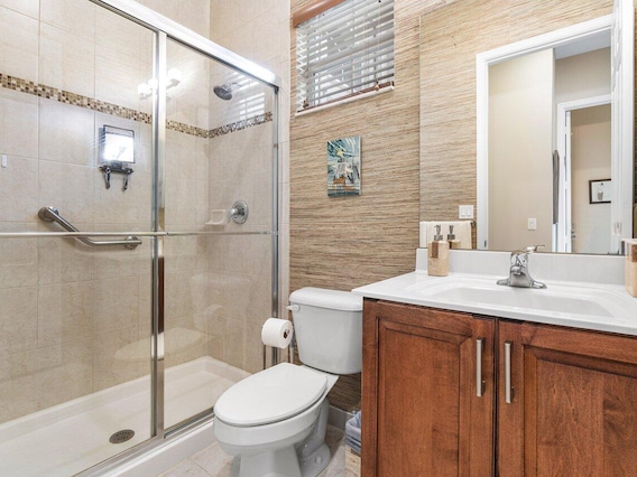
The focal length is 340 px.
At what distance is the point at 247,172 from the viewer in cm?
211

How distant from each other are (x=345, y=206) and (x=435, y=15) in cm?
95

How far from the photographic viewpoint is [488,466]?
87cm

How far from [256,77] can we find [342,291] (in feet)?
4.51

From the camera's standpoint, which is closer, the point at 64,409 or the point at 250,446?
the point at 250,446

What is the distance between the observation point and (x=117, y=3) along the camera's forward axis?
1.45 meters

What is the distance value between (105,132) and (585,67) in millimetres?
2145

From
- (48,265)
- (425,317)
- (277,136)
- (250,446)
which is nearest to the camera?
(425,317)

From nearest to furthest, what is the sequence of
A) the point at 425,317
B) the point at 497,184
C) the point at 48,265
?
the point at 425,317
the point at 497,184
the point at 48,265

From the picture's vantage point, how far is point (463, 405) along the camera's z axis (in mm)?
908

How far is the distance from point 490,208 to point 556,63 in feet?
1.89

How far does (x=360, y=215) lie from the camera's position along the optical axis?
1757 millimetres

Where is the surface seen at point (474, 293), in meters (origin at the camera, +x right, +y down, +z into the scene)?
(0.56, 0.20, 1.23)

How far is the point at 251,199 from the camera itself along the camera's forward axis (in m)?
2.09

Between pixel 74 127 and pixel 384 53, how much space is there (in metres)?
1.60

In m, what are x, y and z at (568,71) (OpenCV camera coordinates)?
(0.92, -0.62, 1.27)

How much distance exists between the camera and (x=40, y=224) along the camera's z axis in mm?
1637

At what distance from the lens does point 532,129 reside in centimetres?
134

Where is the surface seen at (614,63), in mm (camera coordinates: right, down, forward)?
(1018, -605, 1188)

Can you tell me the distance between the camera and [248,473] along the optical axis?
133 cm

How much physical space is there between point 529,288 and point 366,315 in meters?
0.60

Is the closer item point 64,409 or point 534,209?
point 534,209
